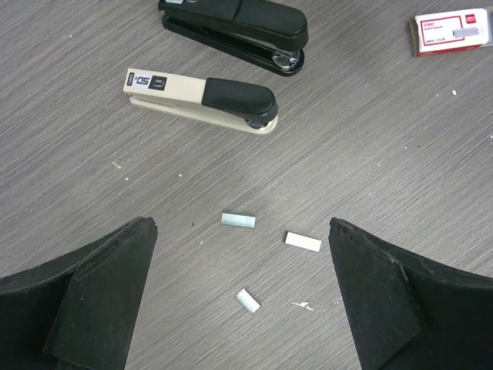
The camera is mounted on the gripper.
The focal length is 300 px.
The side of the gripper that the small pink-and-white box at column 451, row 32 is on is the right.
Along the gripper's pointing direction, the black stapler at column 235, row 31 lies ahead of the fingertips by twenty centimetres.
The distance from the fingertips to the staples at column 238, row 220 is sixteen centimetres.
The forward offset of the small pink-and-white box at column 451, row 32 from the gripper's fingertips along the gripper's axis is twenty-four centimetres.
